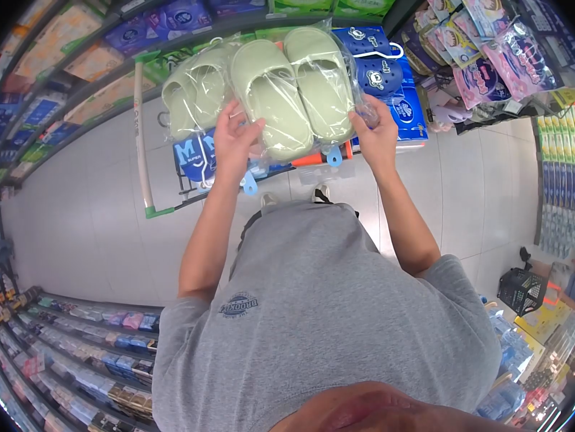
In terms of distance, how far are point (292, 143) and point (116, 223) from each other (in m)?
1.788

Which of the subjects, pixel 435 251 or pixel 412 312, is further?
pixel 435 251

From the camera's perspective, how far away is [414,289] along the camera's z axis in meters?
0.222

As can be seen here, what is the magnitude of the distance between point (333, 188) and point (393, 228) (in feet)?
3.593

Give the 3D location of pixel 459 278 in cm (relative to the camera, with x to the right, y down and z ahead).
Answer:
(24.9, 8.6, 23.9)

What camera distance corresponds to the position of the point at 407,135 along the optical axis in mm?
497

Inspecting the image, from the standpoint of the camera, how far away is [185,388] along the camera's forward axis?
155 millimetres

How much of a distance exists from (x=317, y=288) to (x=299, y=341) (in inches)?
3.19

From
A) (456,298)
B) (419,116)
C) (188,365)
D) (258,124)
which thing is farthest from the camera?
(419,116)

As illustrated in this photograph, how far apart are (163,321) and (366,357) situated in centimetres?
28.6

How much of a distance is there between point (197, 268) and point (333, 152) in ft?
1.335

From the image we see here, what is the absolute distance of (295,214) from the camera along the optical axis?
0.427 m

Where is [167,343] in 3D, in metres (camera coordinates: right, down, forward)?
(-0.153, 0.158, 0.216)

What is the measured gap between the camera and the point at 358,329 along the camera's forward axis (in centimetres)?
19.0

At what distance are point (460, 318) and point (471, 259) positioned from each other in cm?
204.6

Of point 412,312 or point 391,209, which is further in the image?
point 391,209

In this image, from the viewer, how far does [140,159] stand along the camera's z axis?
497 mm

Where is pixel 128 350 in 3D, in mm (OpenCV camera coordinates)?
(-1135, 934, 1056)

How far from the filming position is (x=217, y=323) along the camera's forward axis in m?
0.220

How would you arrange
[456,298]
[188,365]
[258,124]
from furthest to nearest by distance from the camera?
1. [258,124]
2. [456,298]
3. [188,365]

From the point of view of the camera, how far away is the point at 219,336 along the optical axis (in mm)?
204

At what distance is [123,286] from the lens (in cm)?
154.6
